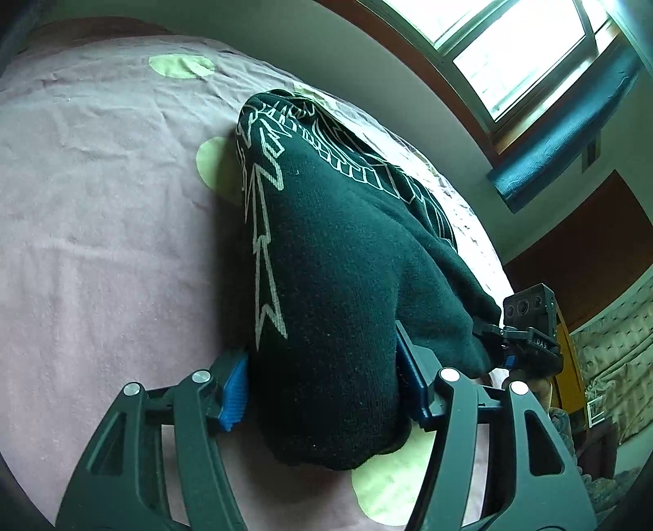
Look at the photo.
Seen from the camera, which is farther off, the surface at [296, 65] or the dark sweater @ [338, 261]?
the surface at [296, 65]
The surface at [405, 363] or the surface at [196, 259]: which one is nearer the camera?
the surface at [405, 363]
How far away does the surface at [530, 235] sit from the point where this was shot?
~137.3cm
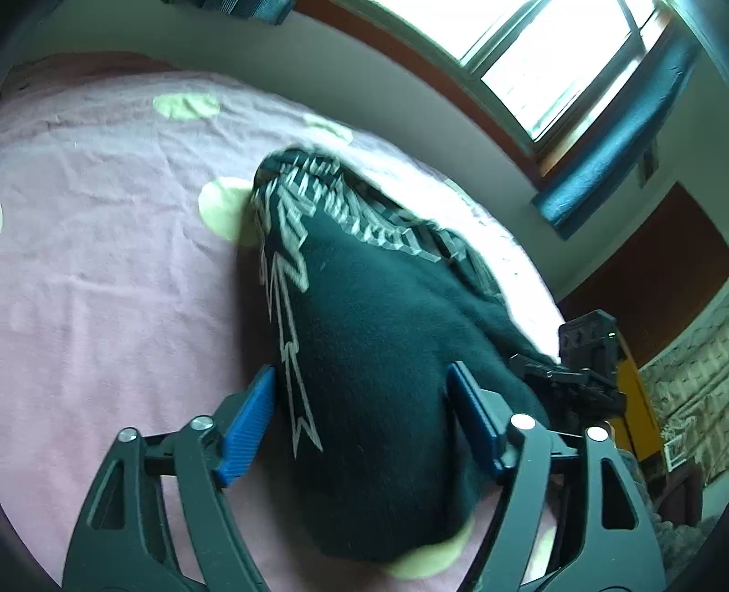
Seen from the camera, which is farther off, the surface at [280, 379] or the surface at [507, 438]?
the surface at [280, 379]
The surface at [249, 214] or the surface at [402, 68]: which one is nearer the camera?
the surface at [249, 214]
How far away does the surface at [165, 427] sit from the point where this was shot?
~10.3cm
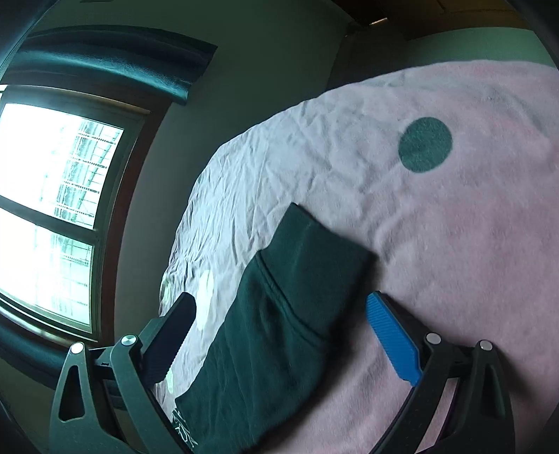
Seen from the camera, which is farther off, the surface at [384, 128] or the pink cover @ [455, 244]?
the surface at [384, 128]
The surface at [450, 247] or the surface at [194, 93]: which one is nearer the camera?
the surface at [450, 247]
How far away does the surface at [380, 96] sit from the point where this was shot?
~13.5cm
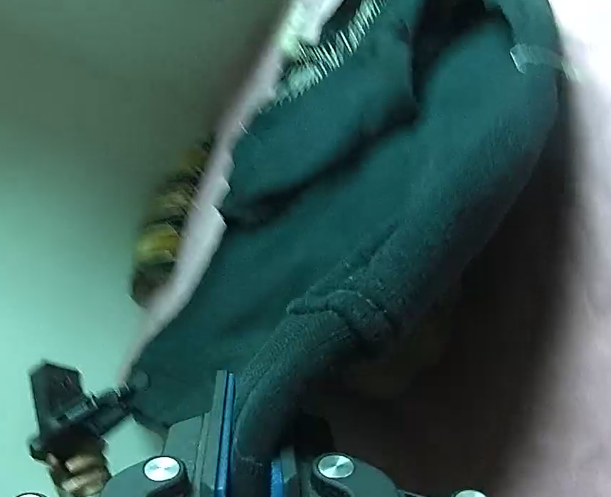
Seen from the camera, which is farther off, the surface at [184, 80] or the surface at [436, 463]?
the surface at [184, 80]
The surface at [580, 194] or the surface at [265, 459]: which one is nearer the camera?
the surface at [265, 459]
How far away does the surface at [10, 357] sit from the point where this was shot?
~97.4cm
